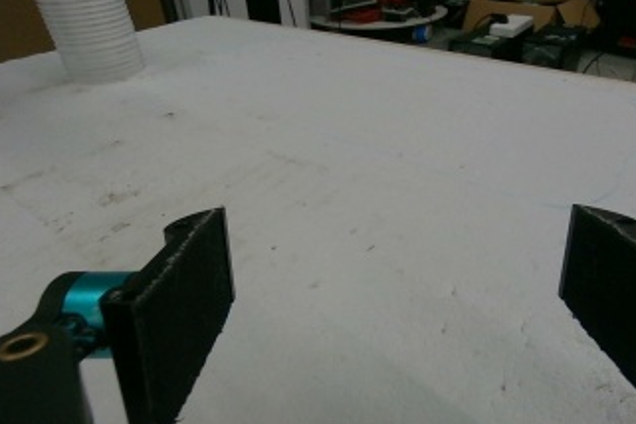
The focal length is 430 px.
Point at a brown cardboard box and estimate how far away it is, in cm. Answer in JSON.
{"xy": [555, 8], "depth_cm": 140.5}
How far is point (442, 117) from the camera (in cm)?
29.6
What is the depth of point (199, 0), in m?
1.349
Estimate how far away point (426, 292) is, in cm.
16.8
